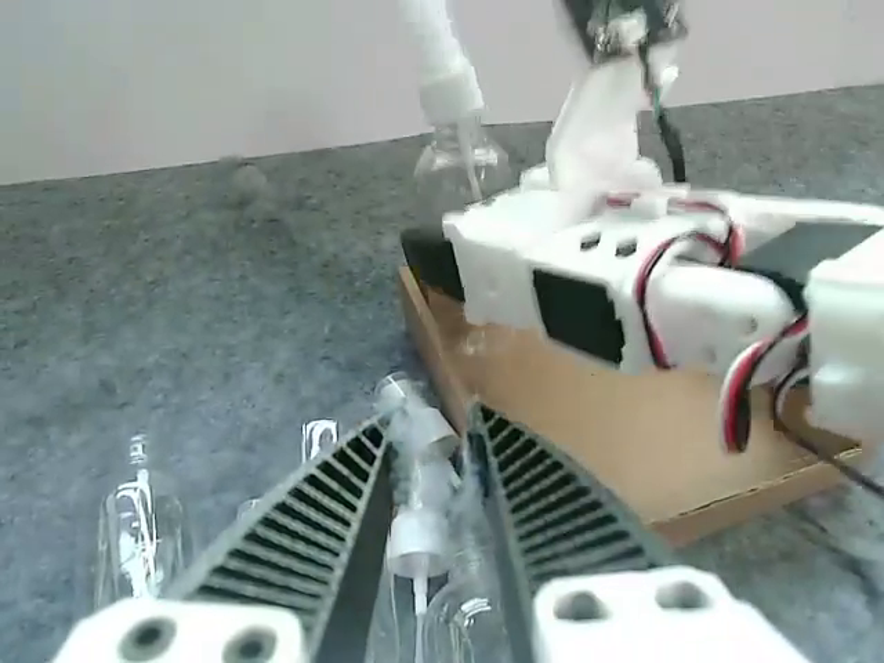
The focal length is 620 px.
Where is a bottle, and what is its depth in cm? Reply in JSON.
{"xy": [145, 544], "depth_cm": 24.2}
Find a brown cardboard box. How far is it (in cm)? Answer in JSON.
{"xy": [642, 431], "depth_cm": 27.4}
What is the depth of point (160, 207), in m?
0.391
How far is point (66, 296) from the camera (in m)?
0.337
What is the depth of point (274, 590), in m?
0.084
